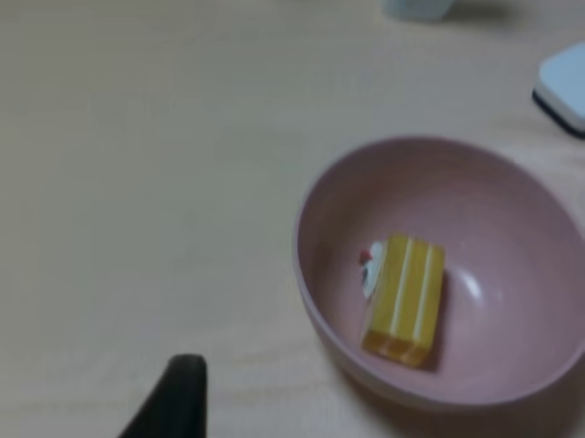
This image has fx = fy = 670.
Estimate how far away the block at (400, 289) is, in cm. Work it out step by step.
Real size ≈ 7.2 cm
Edge pixels: (393, 361), (406, 236)
Size in the image = √((406 − 393)² + (361 − 236)²) = 126 px
Distance from the camera = focal length × real size ÷ size in the image = 670 × 7.2 ÷ 126 = 38.3 cm
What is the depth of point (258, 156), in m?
0.474
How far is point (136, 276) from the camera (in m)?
0.419
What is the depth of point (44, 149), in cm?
47.7
